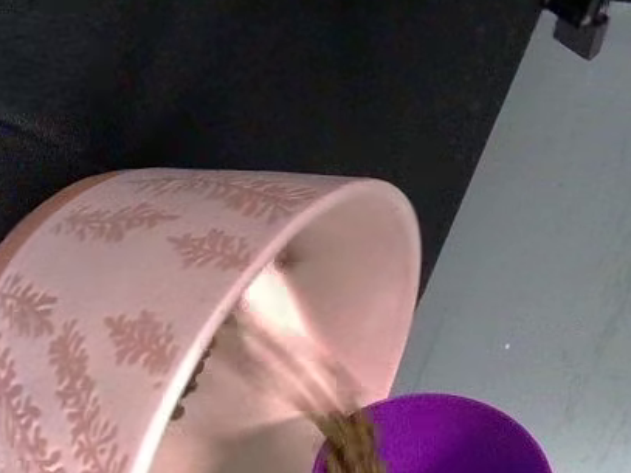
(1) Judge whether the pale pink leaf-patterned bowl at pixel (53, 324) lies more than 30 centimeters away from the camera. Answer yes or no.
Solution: no
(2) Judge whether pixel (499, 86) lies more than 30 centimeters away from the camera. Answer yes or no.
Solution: yes
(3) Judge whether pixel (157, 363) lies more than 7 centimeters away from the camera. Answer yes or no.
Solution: yes
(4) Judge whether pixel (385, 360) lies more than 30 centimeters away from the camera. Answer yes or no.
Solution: no
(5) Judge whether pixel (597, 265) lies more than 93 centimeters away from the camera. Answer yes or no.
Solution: no
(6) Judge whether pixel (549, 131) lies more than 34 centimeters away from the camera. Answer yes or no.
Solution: yes
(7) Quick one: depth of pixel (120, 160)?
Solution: approx. 18.8 centimeters
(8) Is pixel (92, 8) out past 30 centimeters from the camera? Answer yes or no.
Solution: no
